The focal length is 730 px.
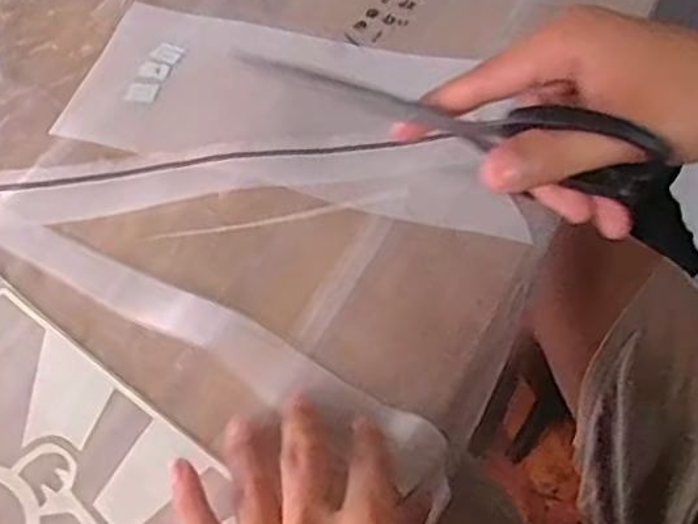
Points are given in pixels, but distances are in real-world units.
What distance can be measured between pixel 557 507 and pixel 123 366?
0.910m

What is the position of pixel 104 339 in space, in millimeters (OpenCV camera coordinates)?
(-126, 40, 378)

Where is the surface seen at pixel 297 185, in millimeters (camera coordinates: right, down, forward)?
(-30, -45, 428)

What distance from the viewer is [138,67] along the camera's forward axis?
49.5cm

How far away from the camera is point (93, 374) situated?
36.6cm

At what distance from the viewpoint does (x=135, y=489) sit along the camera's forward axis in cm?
33.6

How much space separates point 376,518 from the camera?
10.37 inches

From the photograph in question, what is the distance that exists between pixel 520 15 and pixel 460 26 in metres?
0.045

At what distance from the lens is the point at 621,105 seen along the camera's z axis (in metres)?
0.287

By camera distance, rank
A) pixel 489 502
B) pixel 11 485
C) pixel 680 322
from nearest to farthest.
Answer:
pixel 11 485 → pixel 489 502 → pixel 680 322

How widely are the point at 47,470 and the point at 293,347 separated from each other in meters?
0.127

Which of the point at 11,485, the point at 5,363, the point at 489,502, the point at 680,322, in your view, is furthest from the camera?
the point at 680,322

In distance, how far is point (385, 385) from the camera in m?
0.360

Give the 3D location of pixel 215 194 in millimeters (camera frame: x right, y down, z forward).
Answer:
(-78, -40, 426)

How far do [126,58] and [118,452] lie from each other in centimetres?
28.1

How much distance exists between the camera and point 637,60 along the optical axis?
283 millimetres

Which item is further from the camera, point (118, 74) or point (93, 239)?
point (118, 74)

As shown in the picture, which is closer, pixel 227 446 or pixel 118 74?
pixel 227 446

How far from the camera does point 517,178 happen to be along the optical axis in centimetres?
28.4

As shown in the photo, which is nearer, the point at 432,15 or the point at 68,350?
the point at 68,350

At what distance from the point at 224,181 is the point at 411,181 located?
0.110 m

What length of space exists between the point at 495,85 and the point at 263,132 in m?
0.183

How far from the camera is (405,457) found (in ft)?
1.089
